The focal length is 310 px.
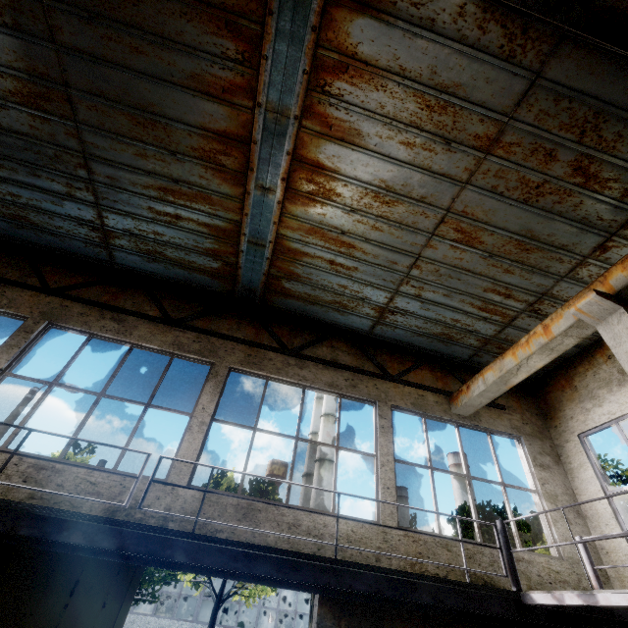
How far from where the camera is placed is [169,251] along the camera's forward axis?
7.82m

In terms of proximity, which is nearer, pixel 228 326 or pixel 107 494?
pixel 107 494

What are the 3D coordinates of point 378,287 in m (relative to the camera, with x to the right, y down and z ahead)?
(1.60, -0.67, 7.84)

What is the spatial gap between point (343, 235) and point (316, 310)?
2.52 m

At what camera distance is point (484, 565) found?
6074mm

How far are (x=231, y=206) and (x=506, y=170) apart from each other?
5.34 meters

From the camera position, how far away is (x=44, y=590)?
4.60m

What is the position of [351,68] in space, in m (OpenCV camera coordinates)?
(0.58, -3.78, 4.83)

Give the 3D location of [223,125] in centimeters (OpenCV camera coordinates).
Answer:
(-162, -338, 562)

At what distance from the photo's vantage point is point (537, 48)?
4.39 metres

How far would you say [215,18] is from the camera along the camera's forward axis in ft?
15.1

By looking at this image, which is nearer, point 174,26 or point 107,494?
point 174,26

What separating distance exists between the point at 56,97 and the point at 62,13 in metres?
1.33

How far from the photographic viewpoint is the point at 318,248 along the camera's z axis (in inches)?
286

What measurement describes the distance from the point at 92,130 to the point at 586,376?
1247cm

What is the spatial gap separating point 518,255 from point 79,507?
9390 millimetres

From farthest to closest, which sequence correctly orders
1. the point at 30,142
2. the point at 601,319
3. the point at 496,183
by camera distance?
the point at 30,142
the point at 496,183
the point at 601,319

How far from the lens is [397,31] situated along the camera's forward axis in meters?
4.47

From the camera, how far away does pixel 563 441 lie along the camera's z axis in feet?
27.0

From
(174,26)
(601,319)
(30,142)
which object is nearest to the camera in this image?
(174,26)

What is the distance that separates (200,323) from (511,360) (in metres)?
7.27

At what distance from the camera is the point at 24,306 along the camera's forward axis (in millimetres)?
7039

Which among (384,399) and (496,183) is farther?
(384,399)
